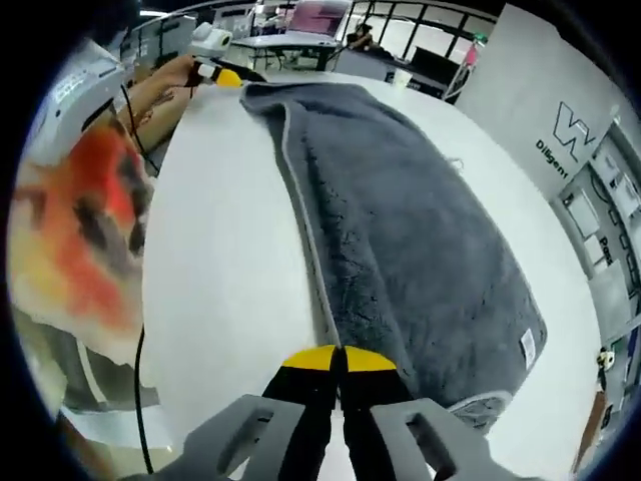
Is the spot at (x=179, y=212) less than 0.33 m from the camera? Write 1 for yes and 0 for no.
1
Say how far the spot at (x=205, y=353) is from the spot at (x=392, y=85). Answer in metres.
roughly 0.977 m
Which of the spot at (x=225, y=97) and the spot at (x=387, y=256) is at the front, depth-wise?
Looks like the spot at (x=387, y=256).
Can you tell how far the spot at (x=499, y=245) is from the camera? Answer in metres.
0.246 m from the camera.
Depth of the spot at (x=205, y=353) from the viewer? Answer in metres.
It's 0.120 m away.
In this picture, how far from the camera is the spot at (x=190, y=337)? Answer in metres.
0.122 m.
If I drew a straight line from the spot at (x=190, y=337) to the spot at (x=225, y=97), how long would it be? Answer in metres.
Estimated: 0.470 m.
